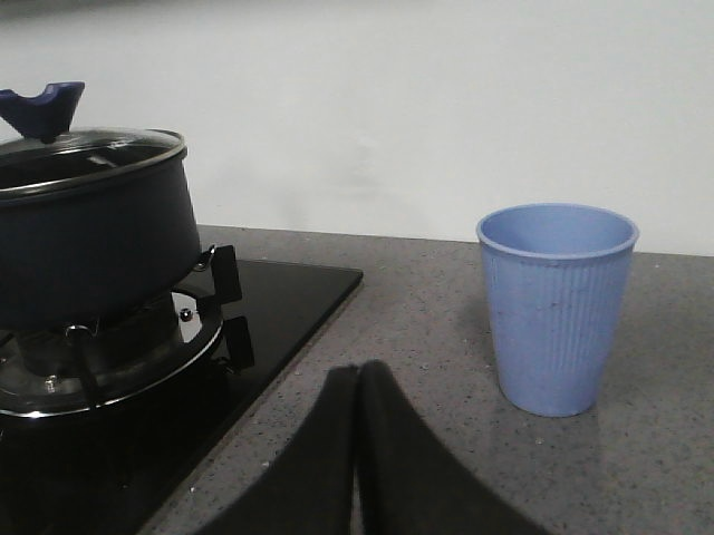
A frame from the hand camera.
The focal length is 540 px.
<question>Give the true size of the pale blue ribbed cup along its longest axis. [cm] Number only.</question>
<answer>12.4</answer>
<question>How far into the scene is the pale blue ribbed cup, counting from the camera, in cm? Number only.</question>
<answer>26.1</answer>
